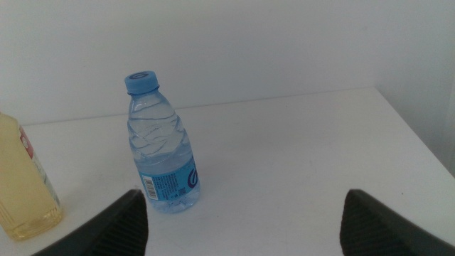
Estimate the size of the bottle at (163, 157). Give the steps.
True size ~ 16.5 cm
Edge pixels: (139, 73), (179, 211)
Apparent size = sqrt((179 - 139)**2 + (211 - 73)**2) = 144 px
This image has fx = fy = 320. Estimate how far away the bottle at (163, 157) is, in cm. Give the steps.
Depth = focal length * true size / apparent size = 320 * 16.5 / 144 = 36.7 cm
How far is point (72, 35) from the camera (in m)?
0.600
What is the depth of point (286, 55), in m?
0.596
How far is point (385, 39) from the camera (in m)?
0.570
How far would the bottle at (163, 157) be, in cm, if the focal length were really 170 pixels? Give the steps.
Depth = focal length * true size / apparent size = 170 * 16.5 / 144 = 19.5 cm
